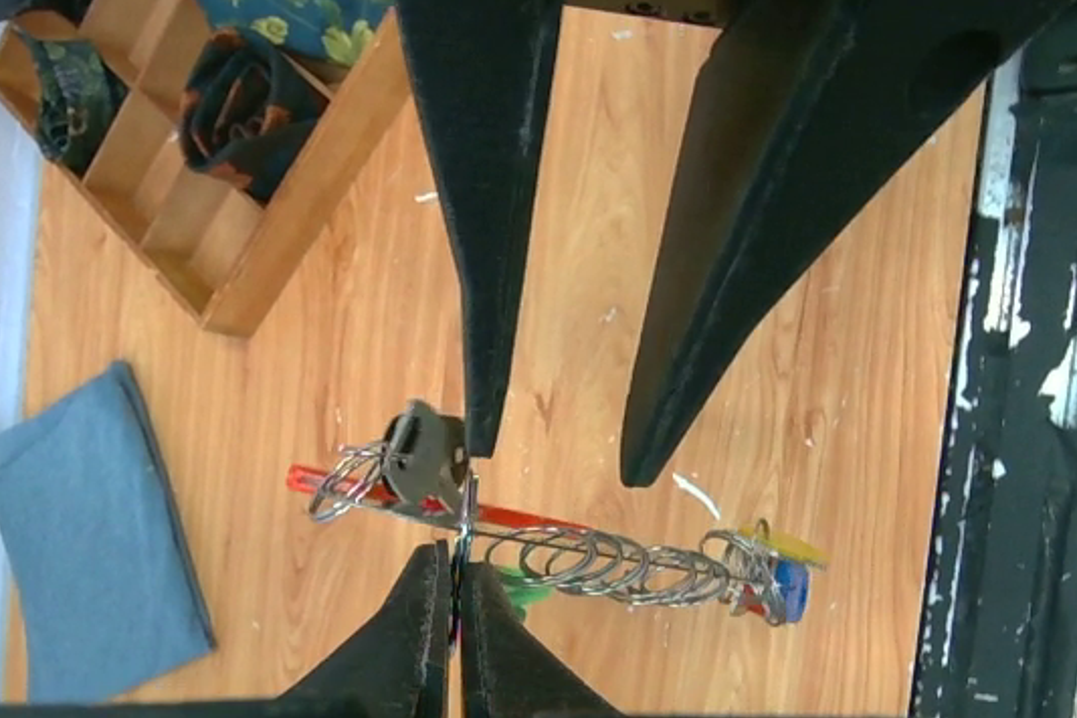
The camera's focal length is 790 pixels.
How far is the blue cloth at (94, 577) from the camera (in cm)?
64.2
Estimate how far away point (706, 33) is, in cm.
42.1
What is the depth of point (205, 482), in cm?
59.3
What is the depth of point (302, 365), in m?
0.550
